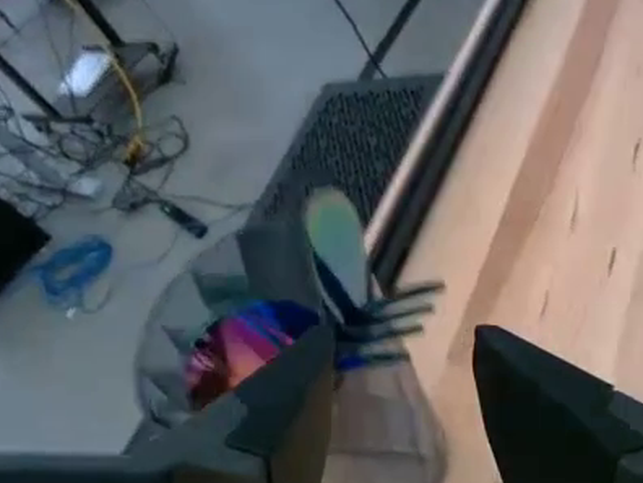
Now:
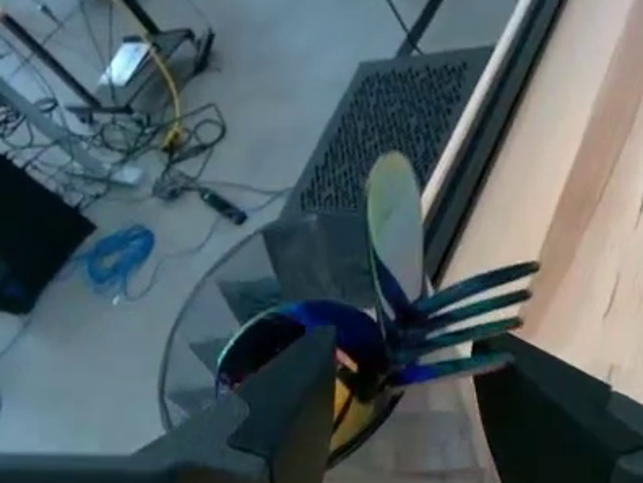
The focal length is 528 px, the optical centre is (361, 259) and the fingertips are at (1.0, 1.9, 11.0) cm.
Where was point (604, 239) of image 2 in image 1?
[540, 251]
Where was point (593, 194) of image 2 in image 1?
[532, 211]
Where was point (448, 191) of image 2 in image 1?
[401, 208]
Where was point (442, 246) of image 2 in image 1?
[396, 256]
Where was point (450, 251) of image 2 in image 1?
[404, 259]
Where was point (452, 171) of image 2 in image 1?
[405, 191]
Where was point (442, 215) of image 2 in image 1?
[395, 230]
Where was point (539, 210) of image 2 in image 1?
[483, 226]
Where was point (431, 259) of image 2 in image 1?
[384, 268]
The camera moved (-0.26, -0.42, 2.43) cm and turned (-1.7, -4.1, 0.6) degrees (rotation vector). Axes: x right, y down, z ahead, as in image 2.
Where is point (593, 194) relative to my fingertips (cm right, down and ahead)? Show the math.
In image 1: (532, 211)
Lens distortion: small, but there's too little parallax to triangulate reliably
Depth ~ 31.8 cm
Right of the camera ~ 14.1 cm
Down from the camera ~ -4.0 cm
Offset = (right, down, depth) - fingertips = (14.1, -4.0, 31.8) - (1.0, 1.9, 11.0) = (13.1, -5.9, 20.8) cm
If I closed now, would that point be between the fingertips? no
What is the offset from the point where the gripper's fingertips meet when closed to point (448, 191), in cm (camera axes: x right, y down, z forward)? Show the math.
In image 1: (401, 208)
Lens distortion: small
With the camera's turn undone = (401, 208) rotated by (1.7, 4.1, -0.6) degrees = (439, 191)
Disparity in x = 439 - 448 = -9 px, too small to triangulate
Depth ~ 35.1 cm
Right of the camera = (x - centre x) * depth / focal length = (448 - 361) * 35.1 / 528 = 5.8 cm
Down from the camera = (y - centre y) * depth / focal length = (191 - 259) * 35.1 / 528 = -4.5 cm
Offset = (right, down, depth) - fingertips = (5.8, -4.5, 35.1) - (1.0, 1.9, 11.0) = (4.8, -6.4, 24.1) cm
If I closed now, would that point be between the fingertips? no
